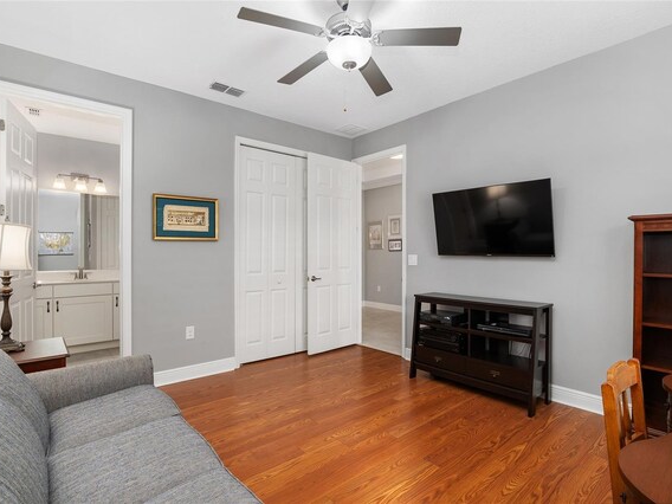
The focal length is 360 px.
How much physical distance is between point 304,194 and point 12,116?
268 cm

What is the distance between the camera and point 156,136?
336cm

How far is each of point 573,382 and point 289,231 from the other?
10.3 ft

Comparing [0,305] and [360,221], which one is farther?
[360,221]

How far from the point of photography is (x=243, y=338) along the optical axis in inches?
155

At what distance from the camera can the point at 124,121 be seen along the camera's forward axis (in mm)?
3212

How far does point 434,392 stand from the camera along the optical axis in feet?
10.4

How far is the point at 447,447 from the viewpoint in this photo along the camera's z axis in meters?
2.28

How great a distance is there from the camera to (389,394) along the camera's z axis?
3120mm

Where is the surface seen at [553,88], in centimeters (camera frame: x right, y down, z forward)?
(181, -137, 297)

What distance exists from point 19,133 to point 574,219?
15.2ft

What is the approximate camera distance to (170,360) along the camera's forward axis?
3.43 metres

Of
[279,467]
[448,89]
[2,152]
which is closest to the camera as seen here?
[279,467]

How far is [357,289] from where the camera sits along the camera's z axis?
4.82 meters

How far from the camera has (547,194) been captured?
2.88 metres

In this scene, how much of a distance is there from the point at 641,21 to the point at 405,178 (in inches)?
89.9

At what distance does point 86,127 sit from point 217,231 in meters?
2.29

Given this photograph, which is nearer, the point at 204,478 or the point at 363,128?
the point at 204,478

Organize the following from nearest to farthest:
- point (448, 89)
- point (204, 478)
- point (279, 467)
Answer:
point (204, 478), point (279, 467), point (448, 89)

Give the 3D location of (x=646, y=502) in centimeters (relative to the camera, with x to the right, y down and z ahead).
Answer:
(71, 57, 81)

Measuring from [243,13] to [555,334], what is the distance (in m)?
3.21

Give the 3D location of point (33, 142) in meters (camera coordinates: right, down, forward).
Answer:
(-2.85, -1.03, 3.44)

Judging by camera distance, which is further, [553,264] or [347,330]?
[347,330]
